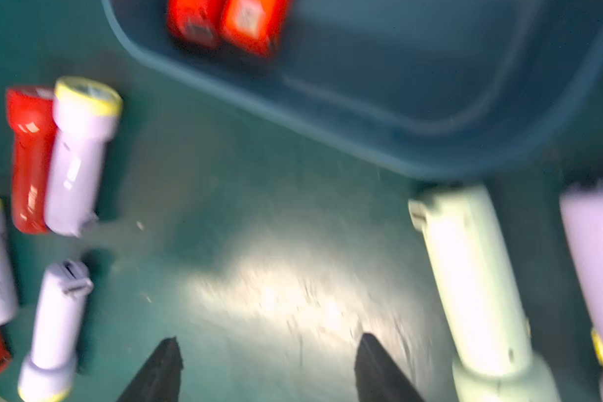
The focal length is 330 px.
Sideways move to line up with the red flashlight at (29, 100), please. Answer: Best guess: 18.9 centimeters to the left.
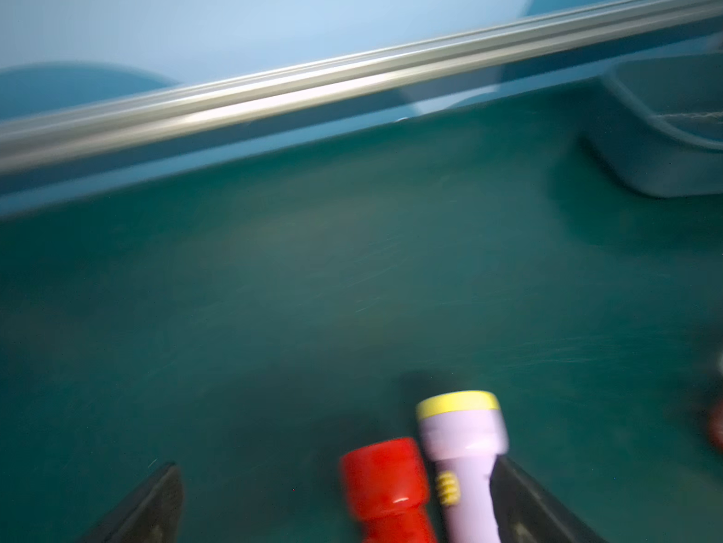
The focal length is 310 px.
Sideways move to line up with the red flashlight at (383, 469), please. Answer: Best guess: 2.6 centimeters to the right.
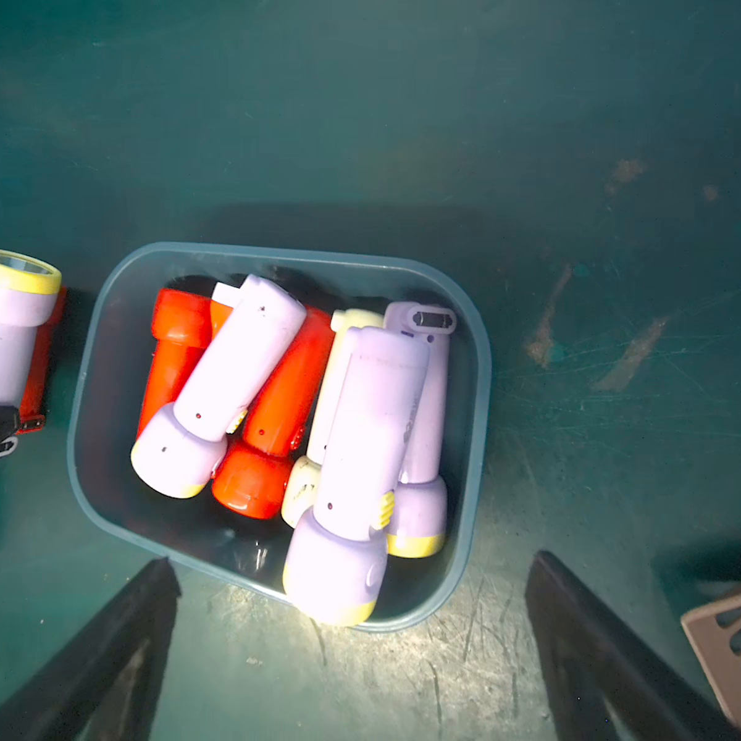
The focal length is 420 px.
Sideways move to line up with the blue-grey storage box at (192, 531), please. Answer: Best guess: 9.0 centimeters to the left.
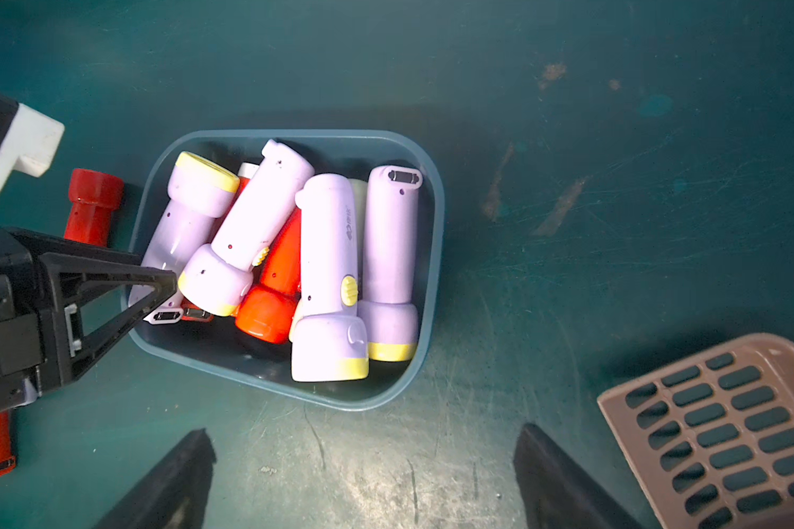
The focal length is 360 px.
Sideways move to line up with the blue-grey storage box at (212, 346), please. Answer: Best guess: 11.2 centimeters to the left.
